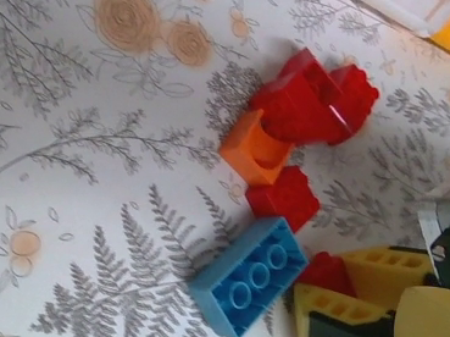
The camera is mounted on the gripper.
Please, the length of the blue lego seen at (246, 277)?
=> approximately 68 mm
